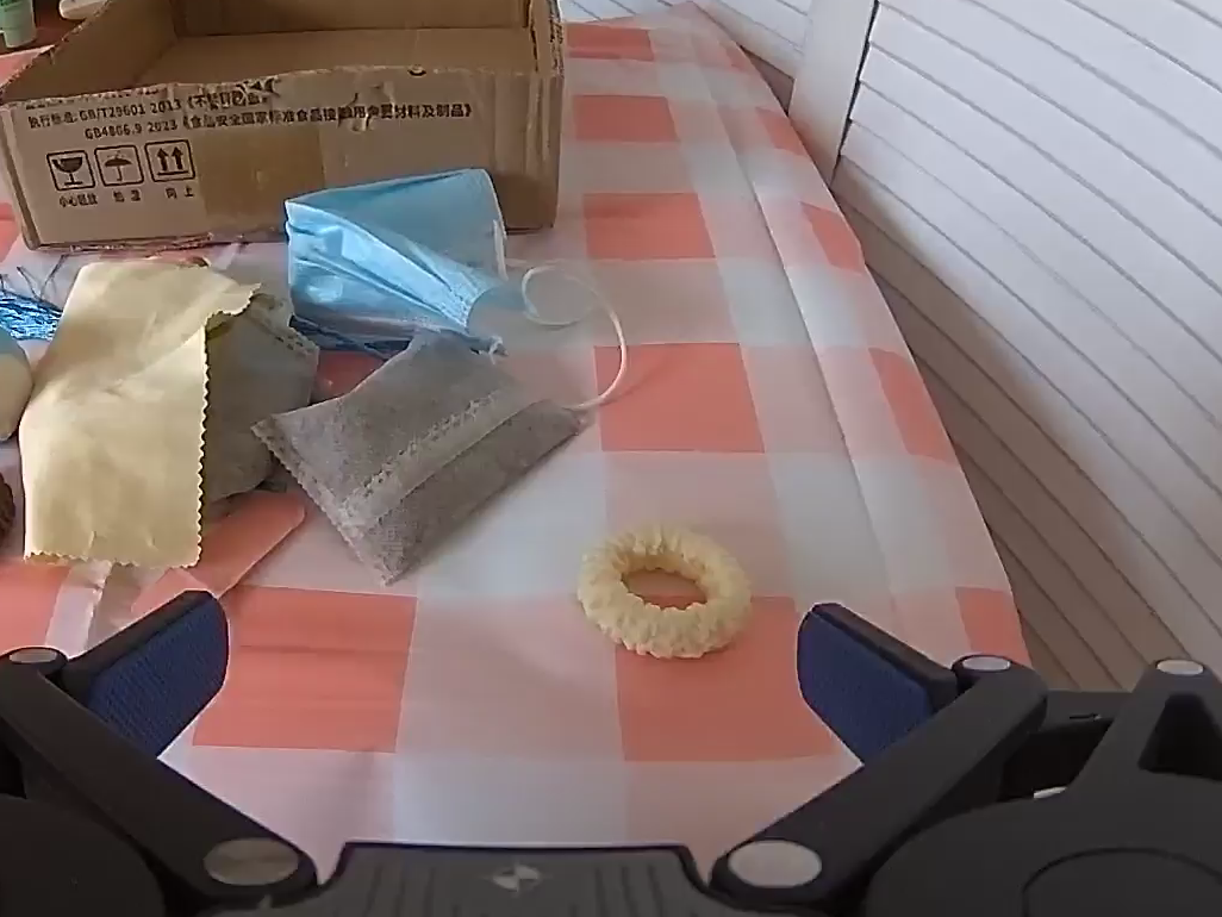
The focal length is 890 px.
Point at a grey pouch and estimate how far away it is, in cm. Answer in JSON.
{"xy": [436, 429], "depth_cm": 27.1}
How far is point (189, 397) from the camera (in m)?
0.260
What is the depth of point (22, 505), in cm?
26.3
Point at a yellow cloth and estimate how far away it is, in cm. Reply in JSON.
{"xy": [112, 424], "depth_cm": 25.5}
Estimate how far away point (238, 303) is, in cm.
30.3
